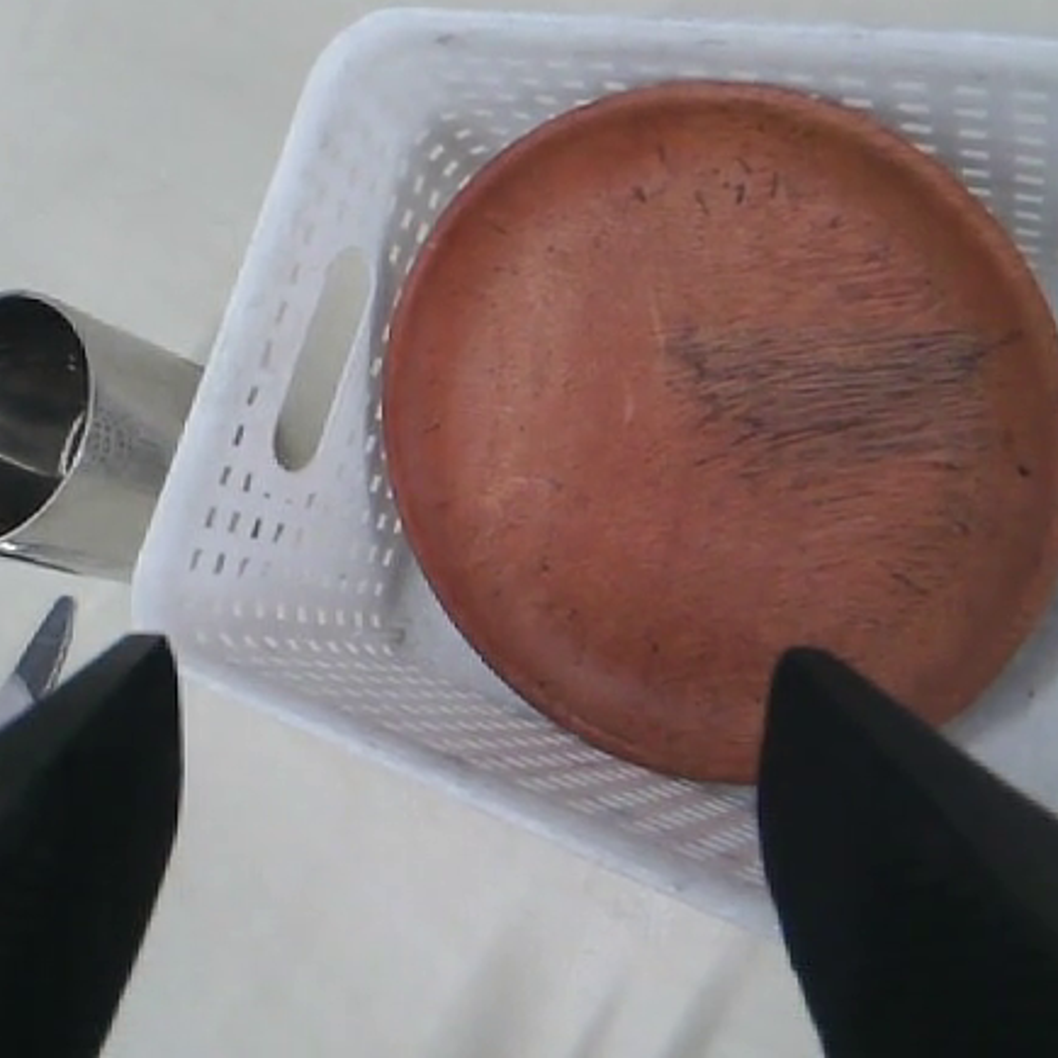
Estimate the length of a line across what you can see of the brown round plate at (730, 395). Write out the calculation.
Actual span ≈ 14.5 cm
Opposite edges: (405, 521), (1054, 324)
Span in pixels = √((1054 − 405)² + (521 − 324)²) = 678 px
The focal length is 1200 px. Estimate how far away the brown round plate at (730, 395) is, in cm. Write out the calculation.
Distance from the camera = focal length × actual span ÷ span in pixels = 1200 × 14.5 ÷ 678 = 25.7 cm
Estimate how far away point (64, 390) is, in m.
0.312
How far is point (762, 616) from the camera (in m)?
0.254
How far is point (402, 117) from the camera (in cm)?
27.6
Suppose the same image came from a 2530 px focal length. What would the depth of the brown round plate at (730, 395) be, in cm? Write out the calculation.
Distance from the camera = focal length × actual span ÷ span in pixels = 2530 × 14.5 ÷ 678 = 54.1 cm
